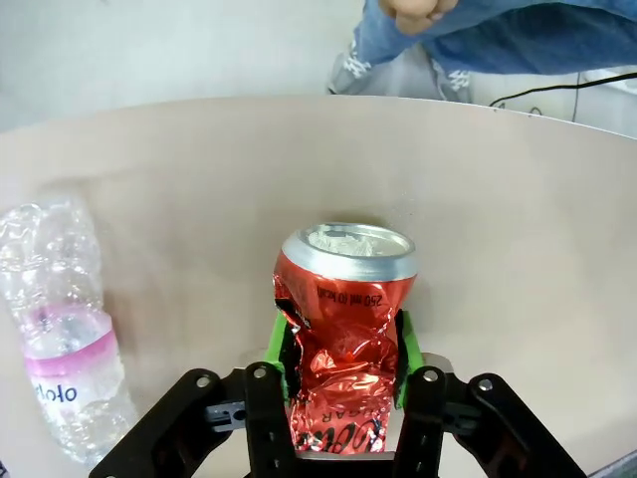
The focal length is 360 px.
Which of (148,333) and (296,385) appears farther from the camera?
(148,333)

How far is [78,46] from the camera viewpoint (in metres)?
0.778

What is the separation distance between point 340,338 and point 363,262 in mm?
28

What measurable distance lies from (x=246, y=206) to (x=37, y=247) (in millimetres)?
90

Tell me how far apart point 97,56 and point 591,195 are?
3.686 feet

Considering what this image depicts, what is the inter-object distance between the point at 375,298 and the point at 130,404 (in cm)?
14.5

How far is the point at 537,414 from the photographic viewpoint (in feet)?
0.626

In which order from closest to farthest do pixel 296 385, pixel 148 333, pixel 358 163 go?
pixel 296 385
pixel 358 163
pixel 148 333

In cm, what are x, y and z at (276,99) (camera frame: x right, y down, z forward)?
(-1.7, -5.9, 13.8)

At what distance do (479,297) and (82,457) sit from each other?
224 mm

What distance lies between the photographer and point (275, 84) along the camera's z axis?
840mm

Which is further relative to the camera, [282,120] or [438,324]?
[438,324]

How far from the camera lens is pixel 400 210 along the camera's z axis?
152 millimetres

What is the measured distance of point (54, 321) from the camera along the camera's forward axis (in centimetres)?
11.6

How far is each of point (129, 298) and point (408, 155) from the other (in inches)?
5.77

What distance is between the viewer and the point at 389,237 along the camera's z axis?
0.137 meters

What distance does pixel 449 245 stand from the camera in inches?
6.17

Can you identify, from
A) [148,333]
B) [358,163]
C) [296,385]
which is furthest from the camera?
[148,333]

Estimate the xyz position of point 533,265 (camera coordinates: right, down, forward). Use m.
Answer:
(0.109, 0.011, 0.161)

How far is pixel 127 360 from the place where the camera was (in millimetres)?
171

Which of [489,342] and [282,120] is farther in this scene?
[489,342]

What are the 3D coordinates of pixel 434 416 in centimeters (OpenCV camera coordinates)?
(3.0, 4.5, 8.4)

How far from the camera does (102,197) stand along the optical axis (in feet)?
0.483
